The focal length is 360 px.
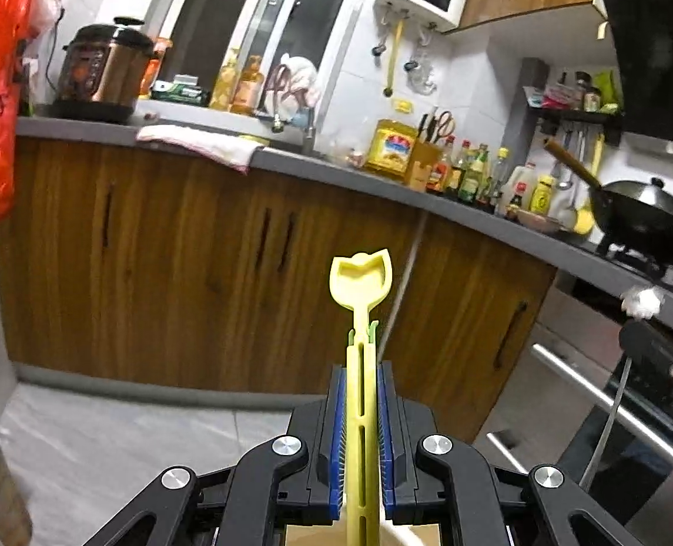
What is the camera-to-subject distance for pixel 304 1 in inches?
51.58

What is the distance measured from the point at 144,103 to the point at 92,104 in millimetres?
464

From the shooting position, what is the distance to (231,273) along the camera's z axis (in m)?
0.91

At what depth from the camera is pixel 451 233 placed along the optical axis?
0.90 meters

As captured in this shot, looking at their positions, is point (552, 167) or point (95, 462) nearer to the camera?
point (95, 462)

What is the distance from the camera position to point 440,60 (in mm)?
1385

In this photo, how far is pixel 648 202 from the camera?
541mm

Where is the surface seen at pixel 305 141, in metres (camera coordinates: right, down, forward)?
(-0.118, -0.480, 1.258)

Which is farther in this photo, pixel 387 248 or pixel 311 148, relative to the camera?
pixel 311 148

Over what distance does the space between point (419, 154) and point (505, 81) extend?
1.741ft

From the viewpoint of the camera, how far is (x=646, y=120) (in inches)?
28.65

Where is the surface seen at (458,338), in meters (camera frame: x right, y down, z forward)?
(0.291, 0.156, 0.823)

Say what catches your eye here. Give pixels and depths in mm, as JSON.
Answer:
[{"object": "grey table", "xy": [339, 175], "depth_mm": 883}, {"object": "black wok", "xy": [651, 223], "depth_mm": 555}, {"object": "pressure cooker", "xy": [102, 70], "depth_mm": 679}]

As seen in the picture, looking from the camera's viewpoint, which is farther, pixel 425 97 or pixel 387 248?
pixel 425 97

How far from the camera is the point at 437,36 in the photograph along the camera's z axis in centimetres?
132.9

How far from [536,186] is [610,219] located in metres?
0.58

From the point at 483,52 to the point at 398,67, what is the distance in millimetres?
370

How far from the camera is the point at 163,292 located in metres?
0.86
